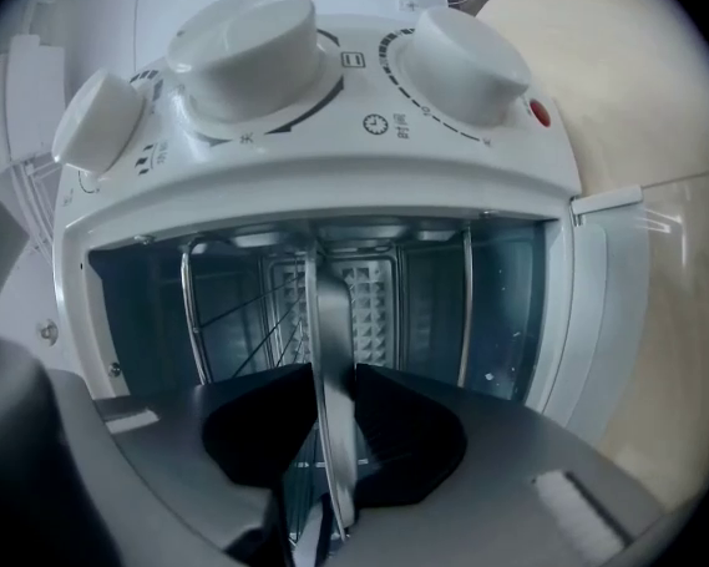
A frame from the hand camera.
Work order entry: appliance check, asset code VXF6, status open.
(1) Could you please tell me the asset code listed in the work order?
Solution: VXF6
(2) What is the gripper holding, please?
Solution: A thin, flat silver metal piece
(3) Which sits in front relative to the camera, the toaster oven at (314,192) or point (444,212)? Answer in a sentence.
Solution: The toaster oven at (314,192) is nearer.
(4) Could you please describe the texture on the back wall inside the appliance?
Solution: The back wall has a grid of small raised, pyramid-like bumps.
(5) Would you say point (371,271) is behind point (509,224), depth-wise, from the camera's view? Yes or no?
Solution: Yes
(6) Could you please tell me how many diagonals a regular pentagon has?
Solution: Five
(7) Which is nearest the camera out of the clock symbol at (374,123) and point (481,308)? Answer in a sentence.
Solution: The clock symbol at (374,123) is nearer the lens.
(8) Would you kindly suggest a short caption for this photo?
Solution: Gripper at work in a white countertop oven
